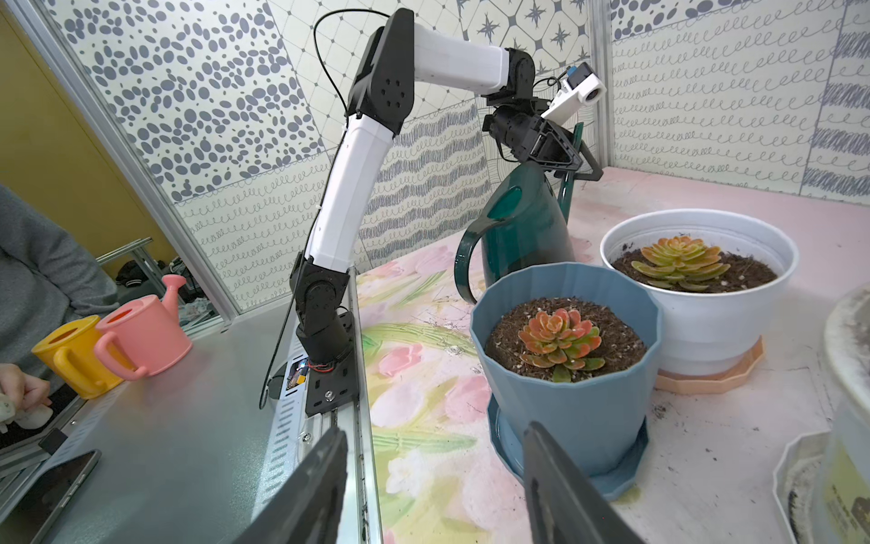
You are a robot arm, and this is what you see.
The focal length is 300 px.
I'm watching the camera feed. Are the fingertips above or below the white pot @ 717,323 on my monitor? below
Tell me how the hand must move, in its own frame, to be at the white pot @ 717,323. 0.214 m right, then 0.051 m down, then 0.126 m forward
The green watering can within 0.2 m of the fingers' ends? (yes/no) no
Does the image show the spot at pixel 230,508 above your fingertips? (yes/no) no
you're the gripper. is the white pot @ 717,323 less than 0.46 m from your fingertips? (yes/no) yes
